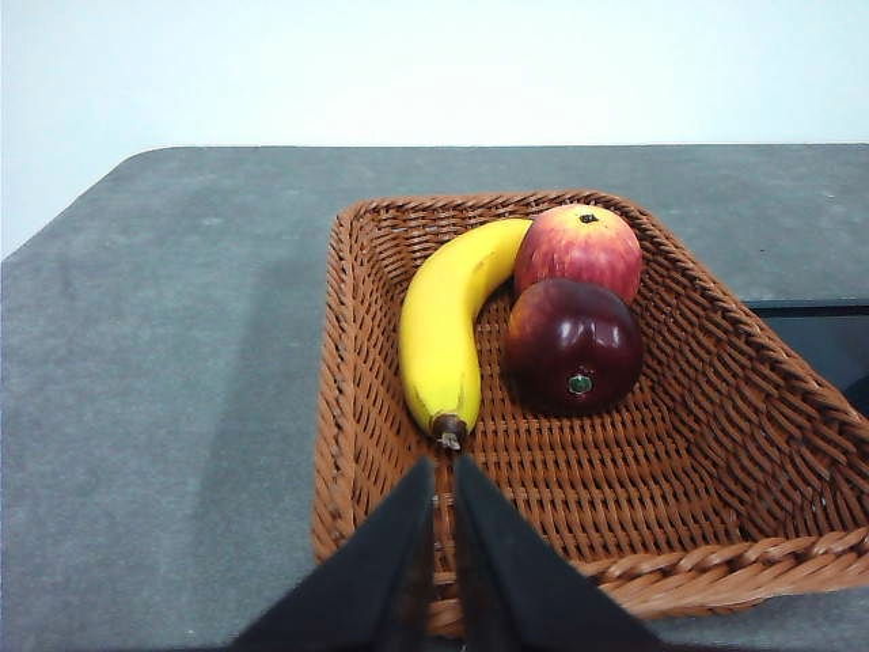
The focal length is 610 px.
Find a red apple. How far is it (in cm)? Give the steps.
Position in the image: (577, 250)
Endpoints: (521, 247), (640, 256)
Apparent span = √((640 − 521)² + (256 − 247)²) = 119 px
Real span ≈ 6.3 cm
Distance from the camera = focal length × real span / apparent span = 610 × 6.3 / 119 = 32.3 cm
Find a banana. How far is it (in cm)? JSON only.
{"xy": [441, 328], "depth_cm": 29.1}
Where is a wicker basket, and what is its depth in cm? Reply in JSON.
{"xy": [367, 408], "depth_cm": 24.7}
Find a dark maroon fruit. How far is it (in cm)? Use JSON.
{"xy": [575, 344], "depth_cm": 27.2}
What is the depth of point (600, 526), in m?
0.24
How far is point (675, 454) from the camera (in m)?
0.28
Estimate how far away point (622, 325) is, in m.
0.28
